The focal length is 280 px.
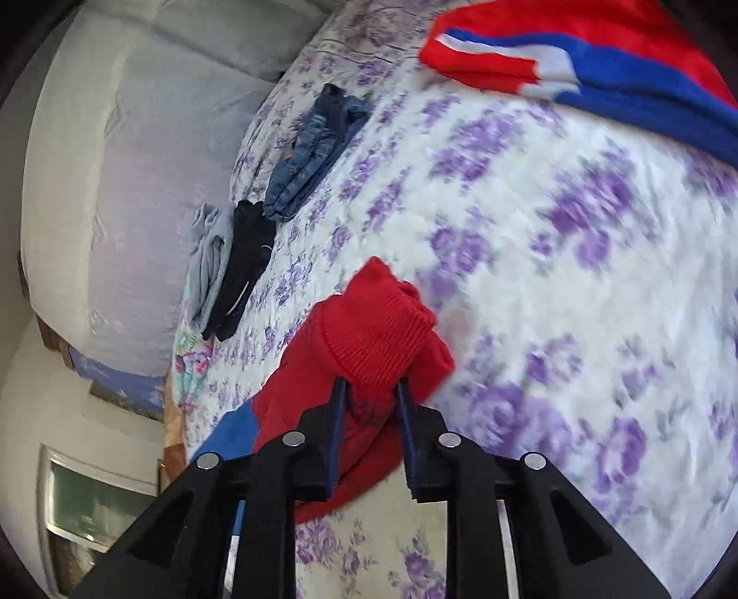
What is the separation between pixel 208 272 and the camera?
1.621ft

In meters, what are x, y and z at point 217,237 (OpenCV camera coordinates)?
(-0.284, -0.141, 0.456)

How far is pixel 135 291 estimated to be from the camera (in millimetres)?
861

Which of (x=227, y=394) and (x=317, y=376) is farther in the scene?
(x=227, y=394)

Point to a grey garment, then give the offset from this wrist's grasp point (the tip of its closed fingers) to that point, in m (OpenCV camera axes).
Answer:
(210, 258), offset (-0.313, -0.143, 0.353)

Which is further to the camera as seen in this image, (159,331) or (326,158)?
(159,331)

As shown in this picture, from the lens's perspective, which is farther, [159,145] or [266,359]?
[159,145]

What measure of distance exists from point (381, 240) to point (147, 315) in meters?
1.241

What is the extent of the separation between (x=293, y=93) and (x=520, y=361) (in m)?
0.721

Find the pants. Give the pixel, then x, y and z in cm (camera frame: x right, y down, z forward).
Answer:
(369,341), at (-0.1, 1.2, 11.7)

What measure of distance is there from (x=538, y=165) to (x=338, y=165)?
1.013 ft

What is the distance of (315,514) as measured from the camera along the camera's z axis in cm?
16.4

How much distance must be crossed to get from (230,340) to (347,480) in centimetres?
52.7

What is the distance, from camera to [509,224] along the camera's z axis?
0.388ft

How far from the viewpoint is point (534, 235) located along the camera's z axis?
10.5 cm

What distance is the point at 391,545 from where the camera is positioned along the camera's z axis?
0.115 meters

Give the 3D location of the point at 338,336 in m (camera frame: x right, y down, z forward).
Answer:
(-0.014, 0.010, 0.122)

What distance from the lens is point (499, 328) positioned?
10.9 centimetres

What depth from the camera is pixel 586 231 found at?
3.31 inches

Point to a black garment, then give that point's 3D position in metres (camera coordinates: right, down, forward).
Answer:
(245, 267), at (-0.234, -0.085, 0.487)
